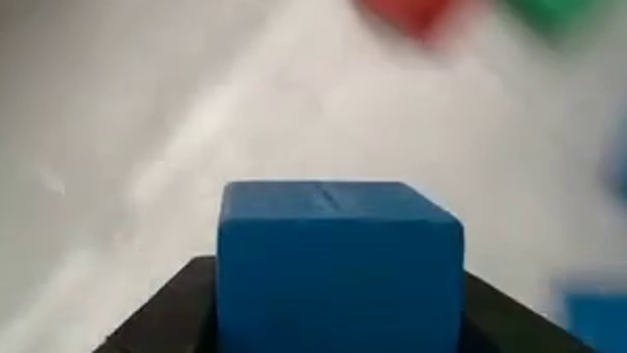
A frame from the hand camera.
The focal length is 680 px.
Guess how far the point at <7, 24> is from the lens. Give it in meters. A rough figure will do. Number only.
0.23
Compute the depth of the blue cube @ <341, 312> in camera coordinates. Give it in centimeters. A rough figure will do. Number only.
8
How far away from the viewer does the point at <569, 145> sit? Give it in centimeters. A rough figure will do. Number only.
23
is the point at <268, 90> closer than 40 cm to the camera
yes
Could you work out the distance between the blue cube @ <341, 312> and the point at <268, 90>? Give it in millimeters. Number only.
159
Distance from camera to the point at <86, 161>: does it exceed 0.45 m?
no
